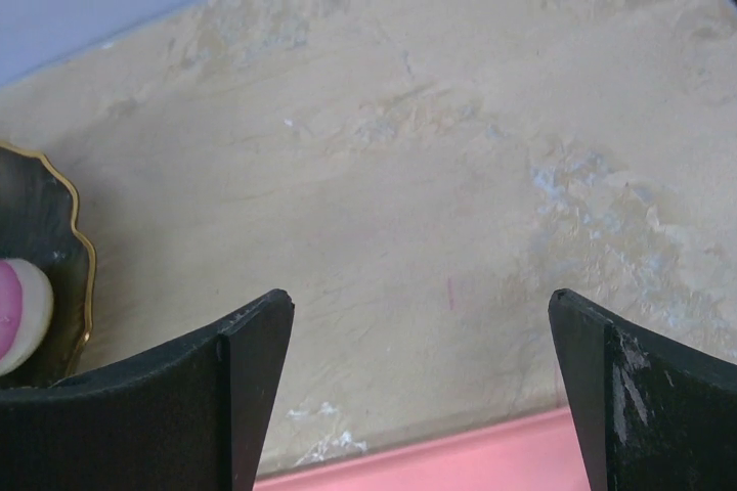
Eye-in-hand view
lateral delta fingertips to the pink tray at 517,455 I need to move sideways to line up with the pink tray at 517,455, and the move is 0.045 meters right.
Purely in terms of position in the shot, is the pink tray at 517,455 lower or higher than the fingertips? In the shot, the pink tray at 517,455 appears lower than the fingertips.
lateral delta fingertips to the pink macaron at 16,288 I need to move sideways to line up with the pink macaron at 16,288, and the move is 0.223 meters left.
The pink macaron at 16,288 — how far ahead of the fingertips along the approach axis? In the pointing direction, the distance still to close between the jaws and the pink macaron at 16,288 is 0.054 meters.
